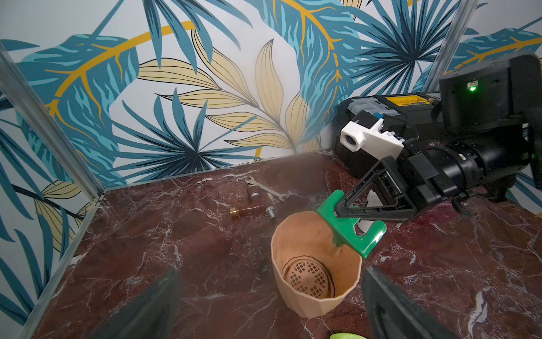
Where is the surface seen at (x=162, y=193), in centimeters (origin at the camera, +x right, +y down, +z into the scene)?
(-31.8, 6.8, 55.8)

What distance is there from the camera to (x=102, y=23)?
404 mm

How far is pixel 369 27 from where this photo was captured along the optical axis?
1.875 feet

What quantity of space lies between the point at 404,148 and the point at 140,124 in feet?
2.002

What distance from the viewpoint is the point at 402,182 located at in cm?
21.3

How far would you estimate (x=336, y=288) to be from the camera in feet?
1.116

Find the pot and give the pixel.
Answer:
[295, 293]

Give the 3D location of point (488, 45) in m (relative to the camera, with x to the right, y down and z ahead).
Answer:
(0.661, -0.351, 0.576)

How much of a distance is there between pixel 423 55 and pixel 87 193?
1.183 m

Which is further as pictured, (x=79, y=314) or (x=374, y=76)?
(x=374, y=76)

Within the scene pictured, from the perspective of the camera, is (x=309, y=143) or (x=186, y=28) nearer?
(x=186, y=28)

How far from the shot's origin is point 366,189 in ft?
0.787

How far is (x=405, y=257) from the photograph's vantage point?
41.1 centimetres

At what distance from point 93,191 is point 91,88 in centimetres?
28.7

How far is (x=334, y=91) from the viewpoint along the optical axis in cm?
65.1

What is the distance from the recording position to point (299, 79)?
1.948ft

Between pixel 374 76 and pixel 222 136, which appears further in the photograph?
pixel 374 76

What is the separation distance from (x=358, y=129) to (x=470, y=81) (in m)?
0.113
